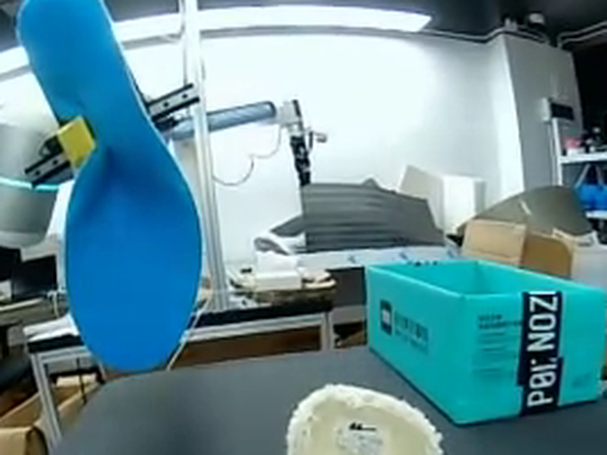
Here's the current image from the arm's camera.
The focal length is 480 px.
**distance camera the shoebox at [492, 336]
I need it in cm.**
47.7 centimeters

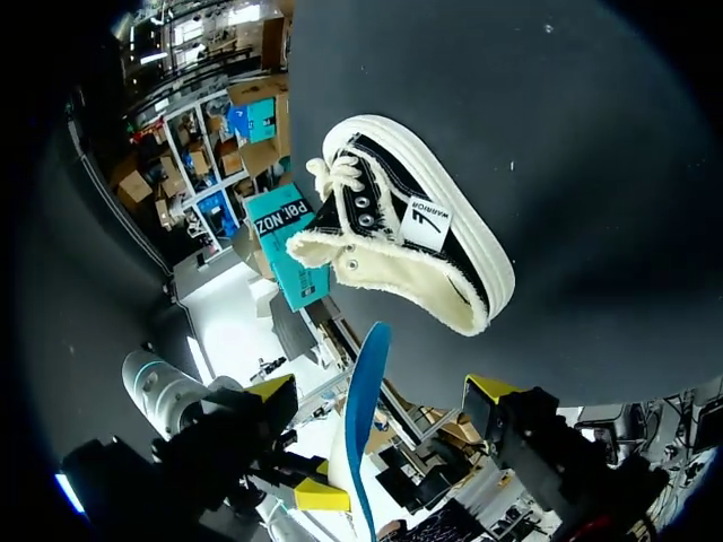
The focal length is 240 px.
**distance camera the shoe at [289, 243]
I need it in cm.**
18.1 centimeters

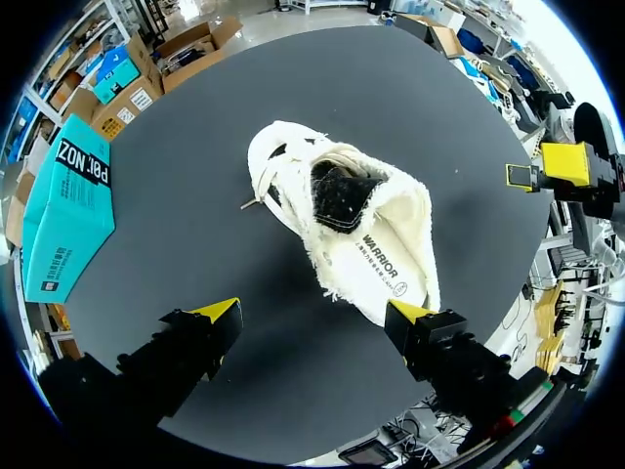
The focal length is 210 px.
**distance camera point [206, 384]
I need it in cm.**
18.2 centimeters

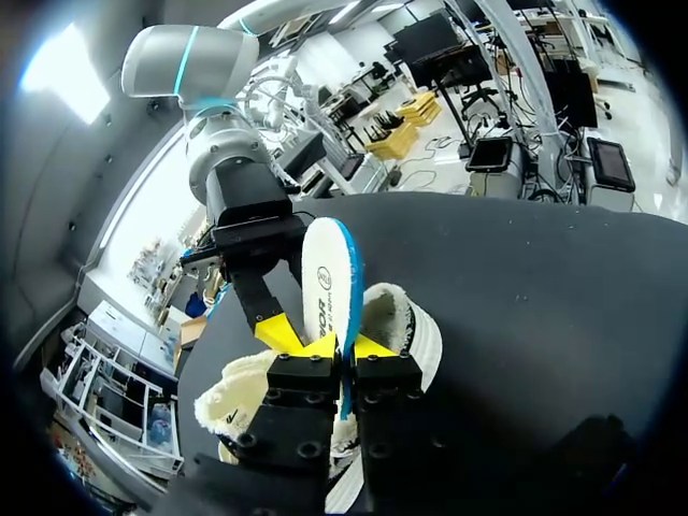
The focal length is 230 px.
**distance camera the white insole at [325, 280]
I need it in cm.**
11.7 centimeters

